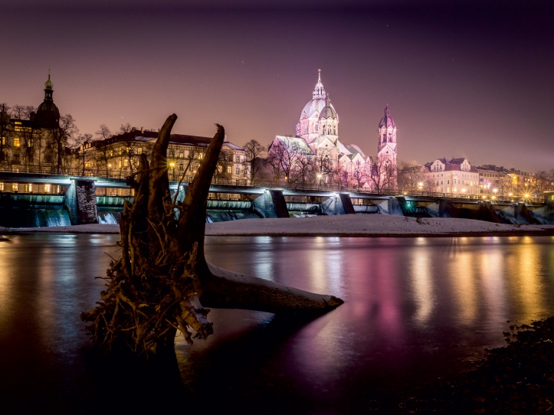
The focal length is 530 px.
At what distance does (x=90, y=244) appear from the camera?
1346 inches

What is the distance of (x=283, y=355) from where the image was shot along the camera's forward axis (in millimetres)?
8504

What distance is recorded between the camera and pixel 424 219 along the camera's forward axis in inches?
2594

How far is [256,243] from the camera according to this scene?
38.1m

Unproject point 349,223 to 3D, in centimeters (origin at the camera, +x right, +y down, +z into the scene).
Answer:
(849, 185, 6285)

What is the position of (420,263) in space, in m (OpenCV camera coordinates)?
(6.48, 2.55, 24.16)

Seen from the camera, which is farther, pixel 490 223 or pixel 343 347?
pixel 490 223

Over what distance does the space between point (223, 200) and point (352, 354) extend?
66.7 meters

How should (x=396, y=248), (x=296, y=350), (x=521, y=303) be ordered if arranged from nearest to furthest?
(x=296, y=350) < (x=521, y=303) < (x=396, y=248)

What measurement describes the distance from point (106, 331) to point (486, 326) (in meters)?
7.29

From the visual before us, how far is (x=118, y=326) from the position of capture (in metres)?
8.01

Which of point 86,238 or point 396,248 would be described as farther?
point 86,238

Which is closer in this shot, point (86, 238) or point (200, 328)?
point (200, 328)

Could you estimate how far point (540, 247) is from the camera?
37520 millimetres

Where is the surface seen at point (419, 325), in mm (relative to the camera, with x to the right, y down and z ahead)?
(2875, 2390, 10781)

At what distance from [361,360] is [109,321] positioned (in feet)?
13.1

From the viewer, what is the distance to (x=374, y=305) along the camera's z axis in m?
13.1

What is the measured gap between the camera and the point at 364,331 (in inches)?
405

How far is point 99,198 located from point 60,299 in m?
54.9

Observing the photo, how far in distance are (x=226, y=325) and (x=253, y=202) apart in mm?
69026

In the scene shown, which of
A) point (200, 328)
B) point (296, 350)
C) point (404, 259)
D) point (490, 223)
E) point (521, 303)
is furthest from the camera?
point (490, 223)

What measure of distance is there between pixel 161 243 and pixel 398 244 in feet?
109

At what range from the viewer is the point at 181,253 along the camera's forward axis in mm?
8330
